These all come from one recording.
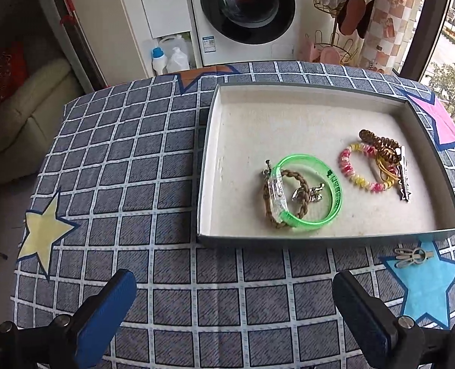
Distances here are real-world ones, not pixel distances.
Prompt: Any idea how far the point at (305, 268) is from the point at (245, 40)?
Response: I get 123 centimeters.

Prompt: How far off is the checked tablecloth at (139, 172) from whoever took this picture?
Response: I'd estimate 27 centimeters.

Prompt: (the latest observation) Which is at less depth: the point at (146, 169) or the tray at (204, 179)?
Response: The nearer one is the tray at (204, 179).

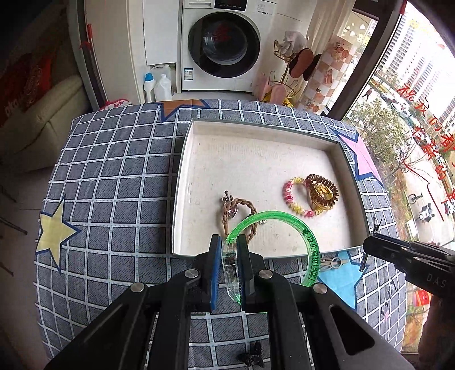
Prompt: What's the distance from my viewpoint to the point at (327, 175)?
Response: 29 centimeters or so.

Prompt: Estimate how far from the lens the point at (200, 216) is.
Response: Somewhere near 22 centimeters.

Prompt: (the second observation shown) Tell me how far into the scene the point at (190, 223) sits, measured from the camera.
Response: Roughly 22 centimeters.

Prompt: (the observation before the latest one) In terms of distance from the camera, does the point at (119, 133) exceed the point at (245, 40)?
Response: no

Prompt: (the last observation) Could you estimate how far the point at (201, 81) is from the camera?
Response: Close to 113 centimeters.

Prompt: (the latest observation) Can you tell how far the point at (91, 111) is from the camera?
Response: Looks like 87 centimeters.

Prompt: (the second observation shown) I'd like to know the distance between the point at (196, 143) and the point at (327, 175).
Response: Somewhere around 24 centimeters.

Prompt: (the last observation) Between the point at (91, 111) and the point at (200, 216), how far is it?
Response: It comes to 132 centimeters.

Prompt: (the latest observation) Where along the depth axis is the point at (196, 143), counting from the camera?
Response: Estimated at 28 centimeters.

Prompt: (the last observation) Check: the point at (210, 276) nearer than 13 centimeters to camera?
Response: yes

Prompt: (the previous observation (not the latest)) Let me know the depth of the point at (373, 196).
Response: Estimated at 22 centimeters.

